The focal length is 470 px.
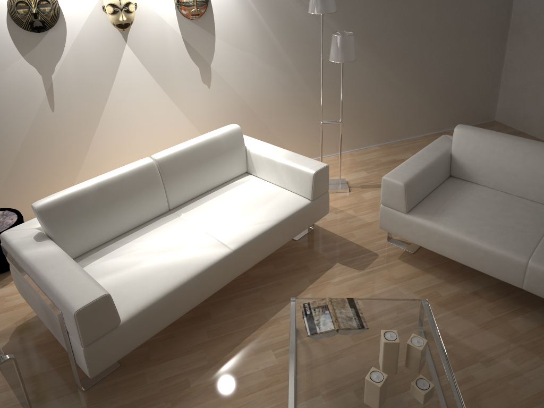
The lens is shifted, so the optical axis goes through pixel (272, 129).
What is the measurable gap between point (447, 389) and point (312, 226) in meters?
1.60

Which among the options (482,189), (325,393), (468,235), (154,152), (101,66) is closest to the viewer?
(325,393)

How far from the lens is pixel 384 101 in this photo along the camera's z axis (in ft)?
14.9

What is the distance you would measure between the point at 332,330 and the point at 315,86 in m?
2.44

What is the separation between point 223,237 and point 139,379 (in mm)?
815

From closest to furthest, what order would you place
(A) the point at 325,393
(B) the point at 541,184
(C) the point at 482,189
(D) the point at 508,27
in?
(A) the point at 325,393
(B) the point at 541,184
(C) the point at 482,189
(D) the point at 508,27

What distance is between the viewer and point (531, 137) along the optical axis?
4755 mm

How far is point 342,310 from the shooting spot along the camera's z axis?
2262mm

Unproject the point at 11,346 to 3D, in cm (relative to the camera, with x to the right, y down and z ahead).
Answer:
(-140, 117, 250)

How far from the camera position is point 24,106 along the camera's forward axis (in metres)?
3.35

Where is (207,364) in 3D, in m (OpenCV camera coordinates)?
(-0.32, 1.19, 2.36)

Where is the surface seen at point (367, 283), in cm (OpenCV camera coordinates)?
(59, 94, 286)

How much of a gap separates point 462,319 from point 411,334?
0.57 m

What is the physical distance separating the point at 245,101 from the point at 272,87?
269 millimetres

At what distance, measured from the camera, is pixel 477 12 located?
4.59 metres

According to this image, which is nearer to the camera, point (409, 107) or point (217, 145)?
point (217, 145)

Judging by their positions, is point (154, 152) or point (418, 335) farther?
point (154, 152)

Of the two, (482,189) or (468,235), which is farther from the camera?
(482,189)

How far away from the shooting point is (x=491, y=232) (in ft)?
8.65

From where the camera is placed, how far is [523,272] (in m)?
2.46

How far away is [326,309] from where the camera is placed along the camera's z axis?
89.2 inches

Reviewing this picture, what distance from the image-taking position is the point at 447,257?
306 centimetres

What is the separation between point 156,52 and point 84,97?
24.9 inches
